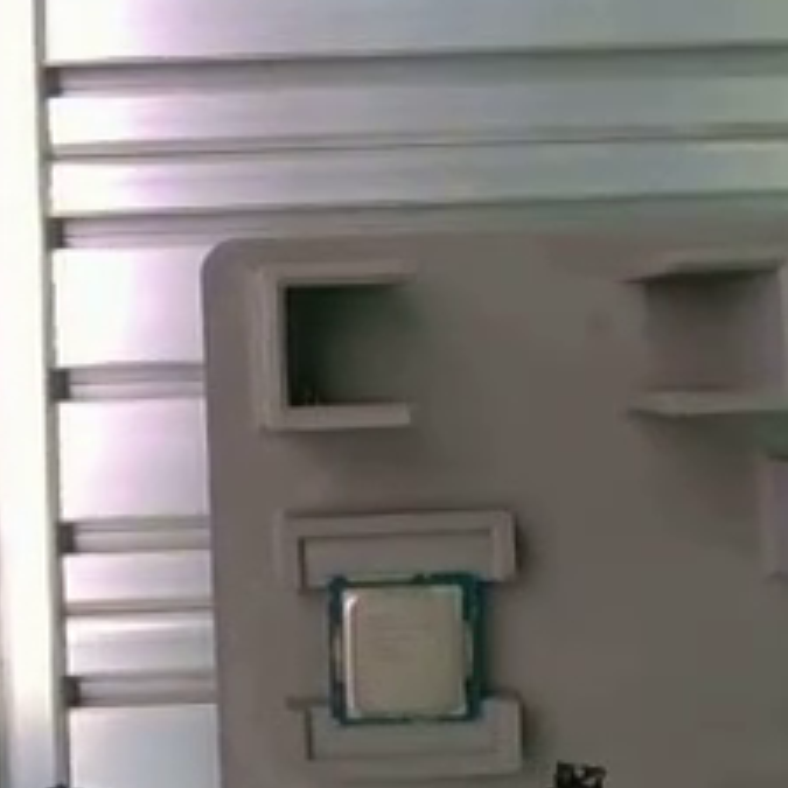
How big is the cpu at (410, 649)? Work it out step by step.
Physical size: about 3.8 cm
Endpoints: (330, 649), (481, 649)
Apparent size = 481 - 330 = 151 px
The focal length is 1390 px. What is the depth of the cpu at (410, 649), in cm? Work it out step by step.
Distance = focal length * physical size / apparent size = 1390 * 3.8 / 151 = 35.0 cm
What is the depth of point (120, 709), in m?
0.36
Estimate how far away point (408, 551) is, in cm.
34.8
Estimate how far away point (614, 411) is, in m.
0.36
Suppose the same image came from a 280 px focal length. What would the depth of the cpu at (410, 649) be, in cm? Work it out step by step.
Distance = focal length * physical size / apparent size = 280 * 3.8 / 151 = 7.0 cm
